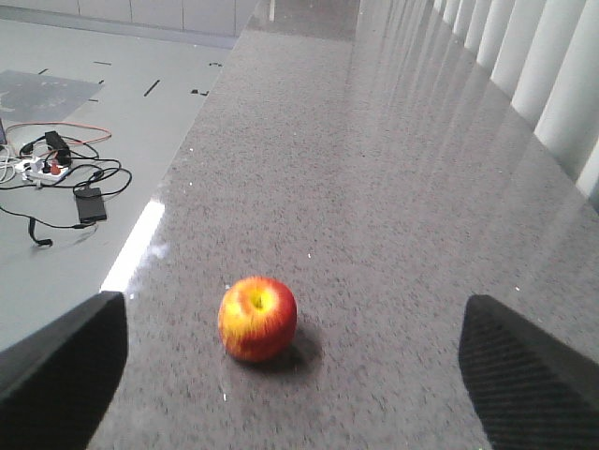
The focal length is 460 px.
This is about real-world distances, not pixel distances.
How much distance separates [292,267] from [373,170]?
0.277m

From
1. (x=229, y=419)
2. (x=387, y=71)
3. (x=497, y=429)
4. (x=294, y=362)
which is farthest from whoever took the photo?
(x=387, y=71)

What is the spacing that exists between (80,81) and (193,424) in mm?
3043

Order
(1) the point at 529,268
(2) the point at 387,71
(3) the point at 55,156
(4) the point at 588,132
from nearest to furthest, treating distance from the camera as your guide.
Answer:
1. (1) the point at 529,268
2. (4) the point at 588,132
3. (2) the point at 387,71
4. (3) the point at 55,156

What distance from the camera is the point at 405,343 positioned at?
1.544 ft

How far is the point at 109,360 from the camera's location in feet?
0.351

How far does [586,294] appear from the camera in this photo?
1.835 ft

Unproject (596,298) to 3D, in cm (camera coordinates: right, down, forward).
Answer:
(35.6, 10.6, 55.5)

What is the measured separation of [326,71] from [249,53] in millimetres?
202

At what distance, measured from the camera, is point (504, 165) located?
80.9 cm

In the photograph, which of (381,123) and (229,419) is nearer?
(229,419)

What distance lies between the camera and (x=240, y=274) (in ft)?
1.727

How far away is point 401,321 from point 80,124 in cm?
246.2

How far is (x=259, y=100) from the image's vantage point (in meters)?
0.928

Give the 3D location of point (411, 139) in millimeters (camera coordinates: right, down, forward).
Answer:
(209, -130, 856)

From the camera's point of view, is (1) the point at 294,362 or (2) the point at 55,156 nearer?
(1) the point at 294,362

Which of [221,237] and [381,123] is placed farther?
[381,123]

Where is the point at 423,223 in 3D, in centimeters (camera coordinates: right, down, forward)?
(17.4, 1.9, 64.2)

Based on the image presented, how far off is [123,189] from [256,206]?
1.604 metres

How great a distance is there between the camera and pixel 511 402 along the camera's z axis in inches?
3.67

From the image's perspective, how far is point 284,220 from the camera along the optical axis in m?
0.616

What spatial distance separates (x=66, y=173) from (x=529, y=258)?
2.018m

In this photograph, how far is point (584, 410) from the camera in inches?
2.87
